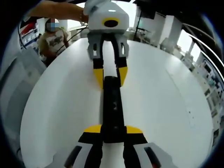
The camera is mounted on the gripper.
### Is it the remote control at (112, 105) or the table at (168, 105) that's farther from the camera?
table

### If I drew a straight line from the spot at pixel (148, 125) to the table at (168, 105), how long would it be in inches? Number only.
3.9

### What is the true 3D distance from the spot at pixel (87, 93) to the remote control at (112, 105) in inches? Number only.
3.2

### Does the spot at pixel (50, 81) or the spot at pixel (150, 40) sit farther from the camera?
spot at pixel (150, 40)

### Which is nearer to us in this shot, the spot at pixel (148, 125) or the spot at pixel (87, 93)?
spot at pixel (148, 125)

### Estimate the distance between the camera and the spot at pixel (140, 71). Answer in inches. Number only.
9.7

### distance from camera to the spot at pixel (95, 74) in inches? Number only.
6.0

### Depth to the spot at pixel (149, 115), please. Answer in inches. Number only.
5.9

